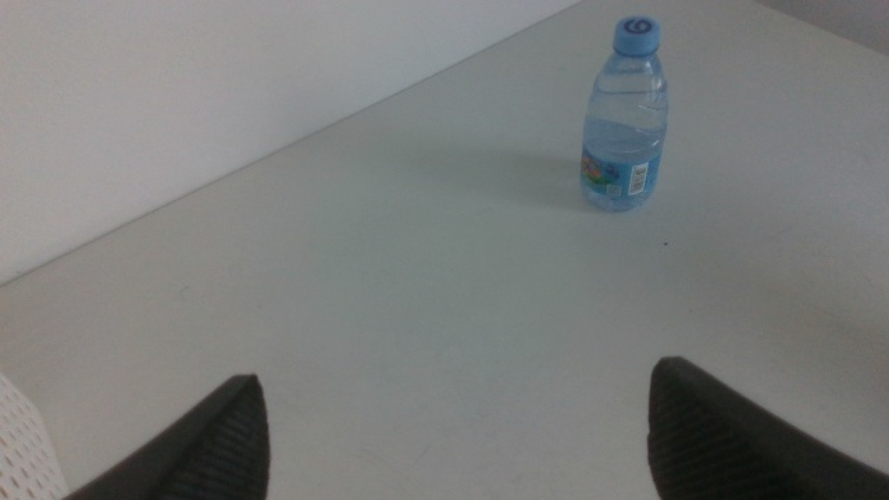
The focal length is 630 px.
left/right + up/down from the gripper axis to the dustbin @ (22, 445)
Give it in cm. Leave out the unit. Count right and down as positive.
-27.5, +19.5
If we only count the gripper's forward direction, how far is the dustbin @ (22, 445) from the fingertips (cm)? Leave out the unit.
23.2
